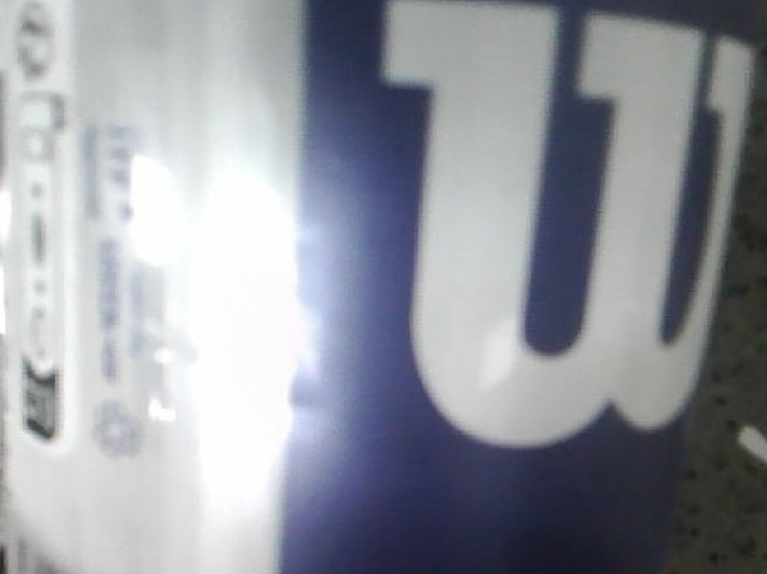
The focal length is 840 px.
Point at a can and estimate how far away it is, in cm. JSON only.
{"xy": [363, 229], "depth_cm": 6.1}
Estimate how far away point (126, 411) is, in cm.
6.7
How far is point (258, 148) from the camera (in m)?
0.060
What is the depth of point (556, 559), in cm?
7.3
